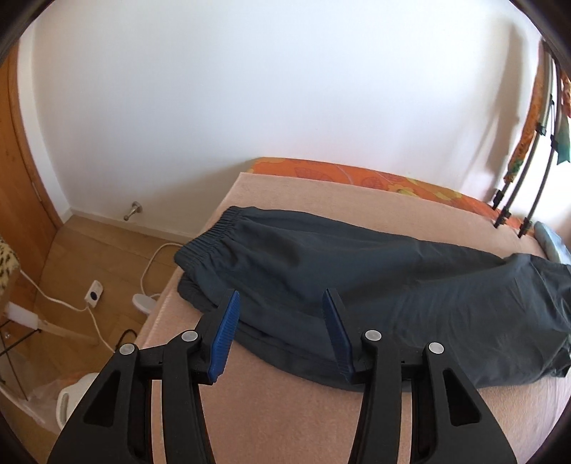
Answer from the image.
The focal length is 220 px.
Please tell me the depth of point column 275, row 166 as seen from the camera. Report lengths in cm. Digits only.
40.8
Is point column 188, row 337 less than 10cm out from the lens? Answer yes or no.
Yes.
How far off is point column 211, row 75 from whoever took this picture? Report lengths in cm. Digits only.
32.7
